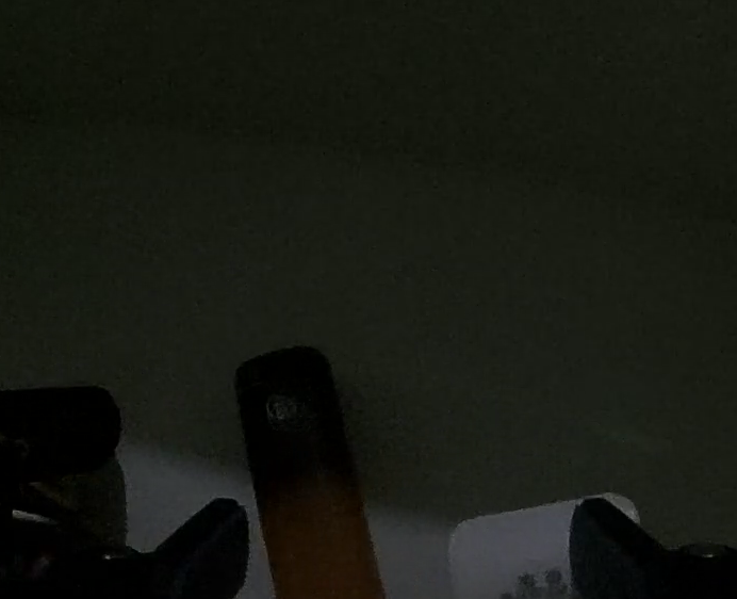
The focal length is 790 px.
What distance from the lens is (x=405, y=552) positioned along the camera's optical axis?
20.4 centimetres

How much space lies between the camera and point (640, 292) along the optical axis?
227mm

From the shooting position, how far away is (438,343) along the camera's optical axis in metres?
0.231

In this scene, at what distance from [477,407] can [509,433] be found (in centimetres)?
1.2

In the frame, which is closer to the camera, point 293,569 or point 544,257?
point 293,569

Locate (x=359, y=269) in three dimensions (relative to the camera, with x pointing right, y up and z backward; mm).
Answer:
(-3, 9, -246)

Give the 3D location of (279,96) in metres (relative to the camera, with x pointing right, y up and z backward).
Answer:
(-0.028, 0.064, -0.247)

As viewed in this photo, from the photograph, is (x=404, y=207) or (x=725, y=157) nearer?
(x=725, y=157)

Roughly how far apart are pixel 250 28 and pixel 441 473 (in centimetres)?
13.5

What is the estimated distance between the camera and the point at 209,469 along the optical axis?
0.223m

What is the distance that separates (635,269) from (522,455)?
67 mm

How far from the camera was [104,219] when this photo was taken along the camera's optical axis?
273 mm

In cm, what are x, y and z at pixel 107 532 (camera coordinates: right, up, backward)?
(-7.6, -6.6, -21.6)

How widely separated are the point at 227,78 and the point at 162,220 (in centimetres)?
5.5

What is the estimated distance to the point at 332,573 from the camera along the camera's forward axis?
0.187m

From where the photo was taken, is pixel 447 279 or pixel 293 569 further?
pixel 447 279

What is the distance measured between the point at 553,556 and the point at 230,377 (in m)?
0.107

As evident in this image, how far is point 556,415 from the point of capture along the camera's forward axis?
8.46 inches

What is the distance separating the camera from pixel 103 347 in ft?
0.816

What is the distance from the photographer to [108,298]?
257mm

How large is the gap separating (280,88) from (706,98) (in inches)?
4.96
